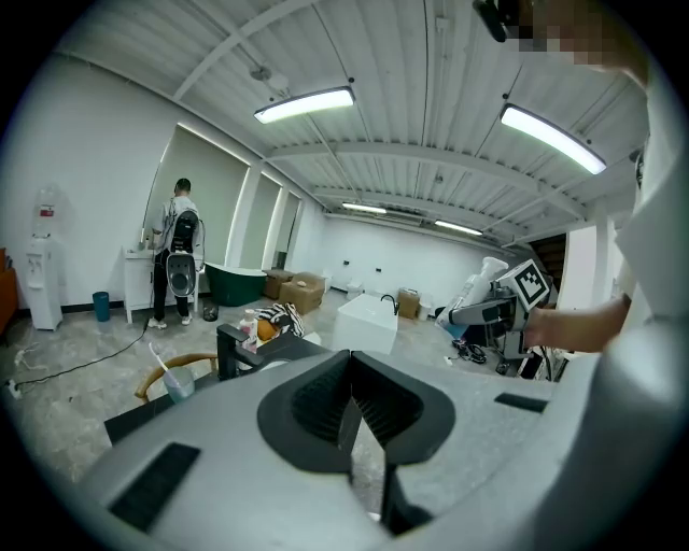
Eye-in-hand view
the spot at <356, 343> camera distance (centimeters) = 180
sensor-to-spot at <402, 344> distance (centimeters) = 252
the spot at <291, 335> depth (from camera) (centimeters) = 78
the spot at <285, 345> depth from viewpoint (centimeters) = 68
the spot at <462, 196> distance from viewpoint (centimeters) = 250
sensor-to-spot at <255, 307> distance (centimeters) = 254
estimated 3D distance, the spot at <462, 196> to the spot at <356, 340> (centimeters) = 311
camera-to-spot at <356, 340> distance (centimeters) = 180
